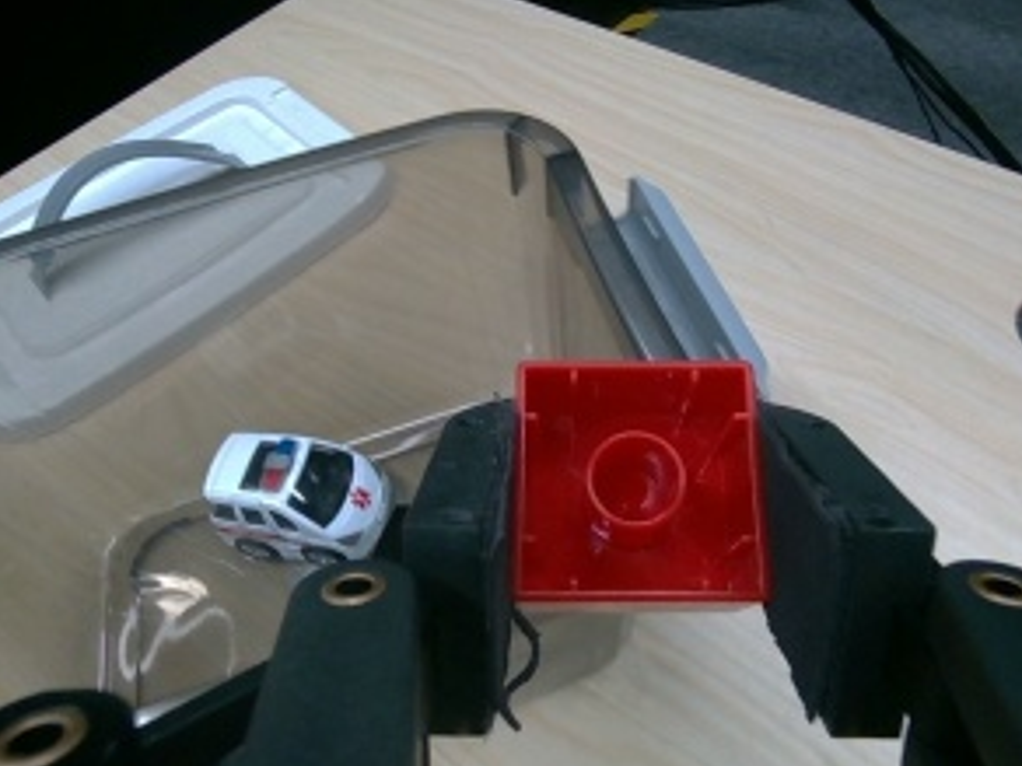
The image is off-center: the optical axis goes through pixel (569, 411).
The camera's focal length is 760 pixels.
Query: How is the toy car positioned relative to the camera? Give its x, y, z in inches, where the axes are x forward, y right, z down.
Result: (10.7, -3.9, 1.1)
